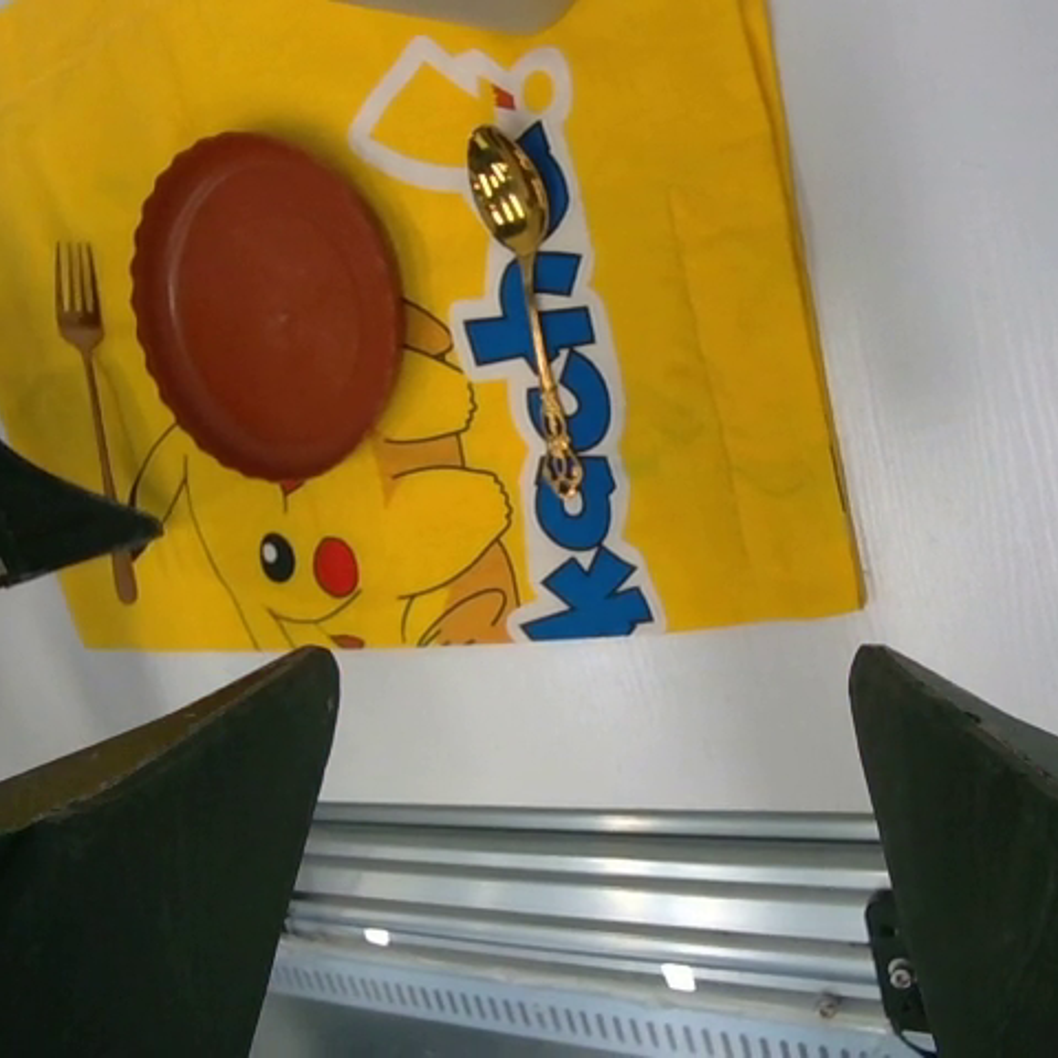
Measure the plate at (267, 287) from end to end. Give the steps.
Real span ≈ 17.2 cm
Opposite edges: (267, 137), (267, 477)
Span in pixels = 477 − 137 = 340 px
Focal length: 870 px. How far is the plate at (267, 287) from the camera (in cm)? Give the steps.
Distance from the camera = focal length × real span / span in pixels = 870 × 17.2 / 340 = 44.0 cm
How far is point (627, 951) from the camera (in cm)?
47.7
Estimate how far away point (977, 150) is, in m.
0.30
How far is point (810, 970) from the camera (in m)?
0.43
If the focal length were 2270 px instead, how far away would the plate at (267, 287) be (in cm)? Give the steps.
Distance from the camera = focal length × real span / span in pixels = 2270 × 17.2 / 340 = 114.8 cm
